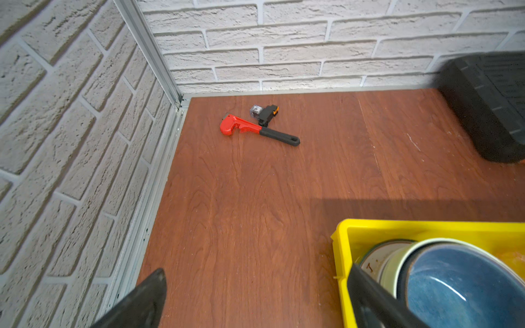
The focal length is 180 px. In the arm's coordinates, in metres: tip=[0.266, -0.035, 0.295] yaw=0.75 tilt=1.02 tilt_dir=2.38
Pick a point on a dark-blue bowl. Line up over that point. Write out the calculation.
Dark-blue bowl: at (456, 288)
Where the gripper would land: (269, 287)
Gap right in the image ≈ 0.247 m
Gap up in the image ≈ -0.005 m
Image right, in the arm's axes = (cos(yaw), sin(yaw)) = (cos(0.75), sin(0.75)) = (0.732, 0.682)
Image up, in the arm's axes = (-sin(yaw), cos(yaw)) = (-0.682, 0.732)
Move = gap right × image right + gap up × image up = 0.247 × (0.732, 0.682) + (-0.005) × (-0.682, 0.732) = (0.184, 0.165) m
Goal = tip + move = (0.266, -0.035) + (0.184, 0.165) = (0.450, 0.130) m
Distance to move = √(0.184² + 0.165²) = 0.247 m
Lined up before moving (within 0.02 m)? 0.247 ≥ 0.02, so no
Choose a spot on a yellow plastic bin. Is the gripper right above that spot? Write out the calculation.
Yellow plastic bin: at (361, 237)
Where the gripper would land: (269, 287)
Gap right in the image ≈ 0.155 m
Gap up in the image ≈ 0.064 m
Image right, in the arm's axes = (cos(yaw), sin(yaw)) = (cos(0.75), sin(0.75)) = (0.732, 0.682)
Image up, in the arm's axes = (-sin(yaw), cos(yaw)) = (-0.682, 0.732)
Move = gap right × image right + gap up × image up = 0.155 × (0.732, 0.682) + 0.064 × (-0.682, 0.732) = (0.070, 0.153) m
Goal = tip + move = (0.266, -0.035) + (0.070, 0.153) = (0.336, 0.118) m
Distance to move = √(0.070² + 0.153²) = 0.168 m
Lined up (within 0.02 m)? 0.168 ≥ 0.02, so no
